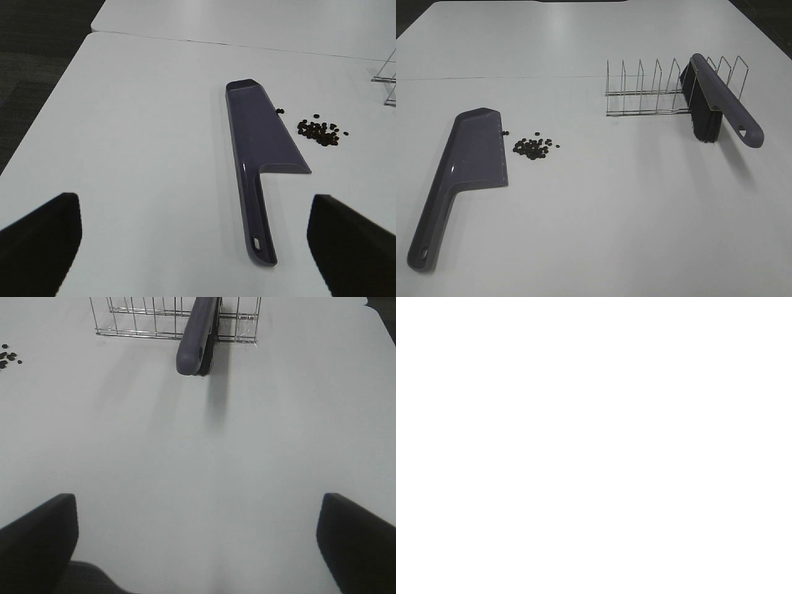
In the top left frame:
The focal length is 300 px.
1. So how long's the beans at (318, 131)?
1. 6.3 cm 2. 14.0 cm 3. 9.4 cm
1
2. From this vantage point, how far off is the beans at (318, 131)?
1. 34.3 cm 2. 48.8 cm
2
